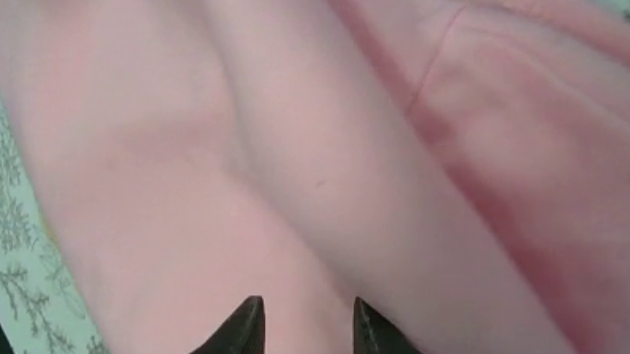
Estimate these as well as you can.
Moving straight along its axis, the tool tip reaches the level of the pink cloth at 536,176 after 24 mm.
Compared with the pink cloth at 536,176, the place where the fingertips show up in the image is lower.
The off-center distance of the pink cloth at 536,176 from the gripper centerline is 54 mm right.
